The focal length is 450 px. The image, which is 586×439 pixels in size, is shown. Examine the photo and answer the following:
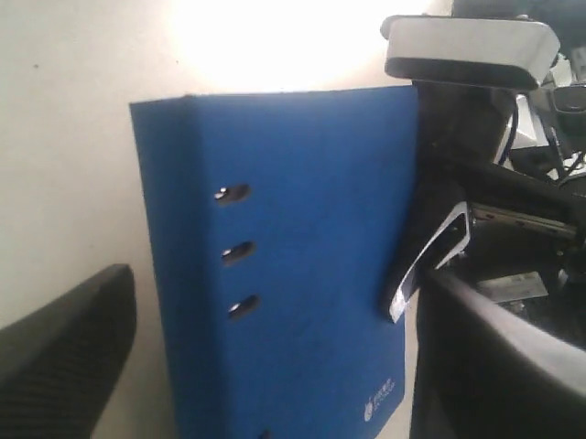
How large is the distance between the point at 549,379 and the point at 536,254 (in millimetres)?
432

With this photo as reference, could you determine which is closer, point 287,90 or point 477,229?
point 287,90

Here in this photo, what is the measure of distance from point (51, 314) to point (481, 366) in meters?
0.086

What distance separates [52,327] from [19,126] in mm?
116

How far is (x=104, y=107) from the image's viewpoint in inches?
7.92

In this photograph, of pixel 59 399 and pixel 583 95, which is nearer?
pixel 59 399

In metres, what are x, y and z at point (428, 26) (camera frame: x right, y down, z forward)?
(0.059, -0.074, 0.195)

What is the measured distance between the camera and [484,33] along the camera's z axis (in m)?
0.183

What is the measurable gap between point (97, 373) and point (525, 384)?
0.278 ft

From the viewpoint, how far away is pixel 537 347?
82 millimetres

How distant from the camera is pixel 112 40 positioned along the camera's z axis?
218mm

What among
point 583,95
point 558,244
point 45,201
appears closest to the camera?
point 45,201

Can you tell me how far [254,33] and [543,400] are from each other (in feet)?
0.984

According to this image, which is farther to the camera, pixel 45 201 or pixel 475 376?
pixel 45 201

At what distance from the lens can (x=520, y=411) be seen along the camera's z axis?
79mm

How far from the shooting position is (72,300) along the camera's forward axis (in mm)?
93

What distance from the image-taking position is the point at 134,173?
7.91 inches

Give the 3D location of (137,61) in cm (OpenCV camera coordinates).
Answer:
(-7.6, -6.9, 22.6)

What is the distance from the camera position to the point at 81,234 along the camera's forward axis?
0.567ft

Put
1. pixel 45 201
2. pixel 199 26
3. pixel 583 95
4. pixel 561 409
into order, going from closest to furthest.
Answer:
pixel 561 409 → pixel 45 201 → pixel 199 26 → pixel 583 95

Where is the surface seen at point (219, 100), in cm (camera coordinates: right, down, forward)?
(-1.7, -2.3, 10.5)

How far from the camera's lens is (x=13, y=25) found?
7.12 inches

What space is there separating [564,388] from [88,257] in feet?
0.516
